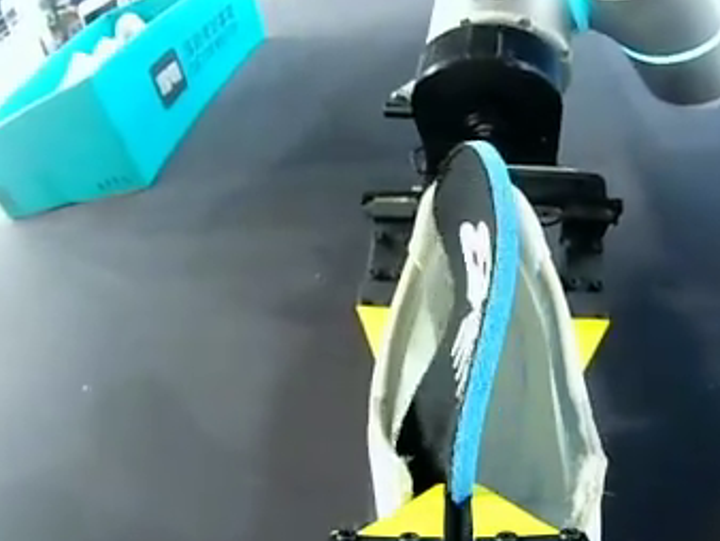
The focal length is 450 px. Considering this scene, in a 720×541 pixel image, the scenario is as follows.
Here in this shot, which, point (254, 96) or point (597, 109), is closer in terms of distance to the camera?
point (597, 109)

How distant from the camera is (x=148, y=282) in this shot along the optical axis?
1.118 feet

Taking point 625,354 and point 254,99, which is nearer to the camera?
point 625,354

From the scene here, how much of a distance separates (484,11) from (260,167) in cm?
24.2

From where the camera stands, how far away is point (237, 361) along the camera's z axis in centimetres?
27.5

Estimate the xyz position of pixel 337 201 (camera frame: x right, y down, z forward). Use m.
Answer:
(-0.018, -0.054, 0.349)

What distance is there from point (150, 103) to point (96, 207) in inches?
4.89

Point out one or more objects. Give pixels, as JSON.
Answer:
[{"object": "blue insole", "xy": [480, 292]}]

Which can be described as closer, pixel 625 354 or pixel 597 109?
pixel 625 354

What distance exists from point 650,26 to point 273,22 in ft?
2.10

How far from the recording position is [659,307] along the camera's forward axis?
23.4 centimetres

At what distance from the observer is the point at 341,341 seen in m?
0.27

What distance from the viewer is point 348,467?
219mm

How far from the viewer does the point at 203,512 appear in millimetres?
218

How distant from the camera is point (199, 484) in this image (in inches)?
9.02

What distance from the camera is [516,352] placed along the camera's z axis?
122 mm

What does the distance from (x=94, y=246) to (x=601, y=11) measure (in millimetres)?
475

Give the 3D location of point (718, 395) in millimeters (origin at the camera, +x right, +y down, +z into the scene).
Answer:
(201, 69, 189)
